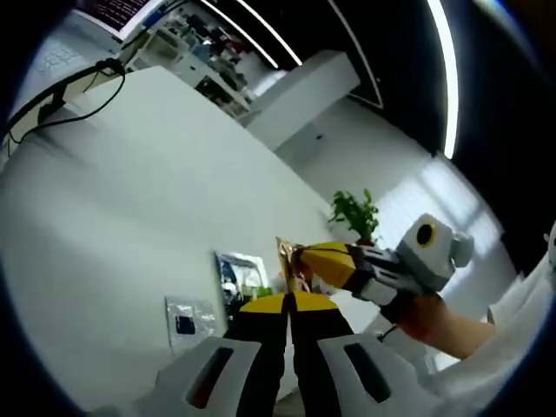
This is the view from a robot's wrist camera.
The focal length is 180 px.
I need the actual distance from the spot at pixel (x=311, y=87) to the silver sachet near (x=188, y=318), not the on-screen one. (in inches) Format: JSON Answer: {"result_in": 124.6}
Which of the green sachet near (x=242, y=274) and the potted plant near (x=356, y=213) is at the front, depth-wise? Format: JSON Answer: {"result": "green sachet"}
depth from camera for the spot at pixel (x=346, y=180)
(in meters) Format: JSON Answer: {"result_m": 2.874}
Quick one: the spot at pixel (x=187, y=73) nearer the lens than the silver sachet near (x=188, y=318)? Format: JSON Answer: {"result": false}
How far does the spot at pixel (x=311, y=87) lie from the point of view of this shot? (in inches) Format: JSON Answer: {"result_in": 98.1}
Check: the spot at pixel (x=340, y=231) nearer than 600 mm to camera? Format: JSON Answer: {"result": false}
